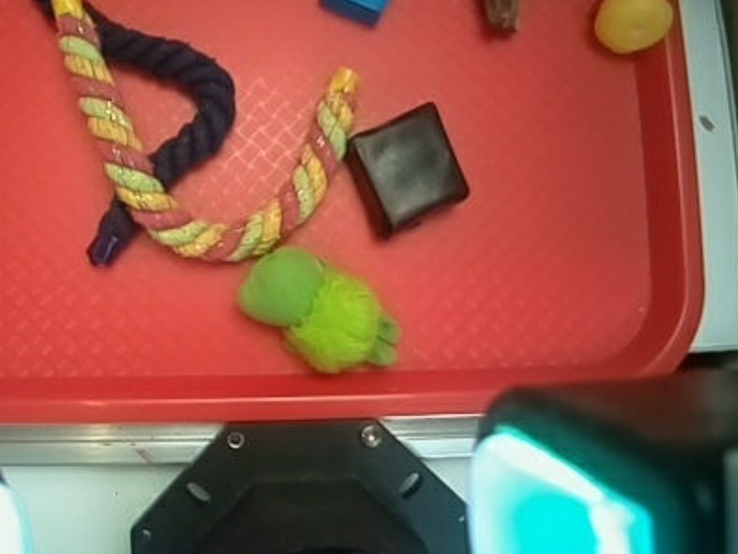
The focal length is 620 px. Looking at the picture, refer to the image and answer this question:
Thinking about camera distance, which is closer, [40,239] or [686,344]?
[40,239]

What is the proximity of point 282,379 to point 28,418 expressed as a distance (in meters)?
0.12

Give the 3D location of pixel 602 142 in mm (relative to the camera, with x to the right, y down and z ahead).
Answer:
(115, -66, 319)

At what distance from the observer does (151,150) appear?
27.3cm

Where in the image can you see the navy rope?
(163, 58)

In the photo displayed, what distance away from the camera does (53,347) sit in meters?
0.26

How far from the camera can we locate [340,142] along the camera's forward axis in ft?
0.91

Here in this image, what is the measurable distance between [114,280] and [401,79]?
0.17 meters

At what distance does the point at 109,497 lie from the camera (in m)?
0.27

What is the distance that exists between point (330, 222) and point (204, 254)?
2.45 inches

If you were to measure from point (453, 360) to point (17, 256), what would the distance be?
21.0 centimetres

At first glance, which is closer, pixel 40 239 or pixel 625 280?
pixel 40 239

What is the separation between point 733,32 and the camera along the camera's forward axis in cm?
34.1

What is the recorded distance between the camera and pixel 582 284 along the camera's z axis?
31.3 cm

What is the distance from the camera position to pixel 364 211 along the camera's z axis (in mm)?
292

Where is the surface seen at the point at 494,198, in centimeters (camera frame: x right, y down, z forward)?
(6.0, -3.7, 30.6)

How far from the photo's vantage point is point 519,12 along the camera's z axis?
30.5 cm
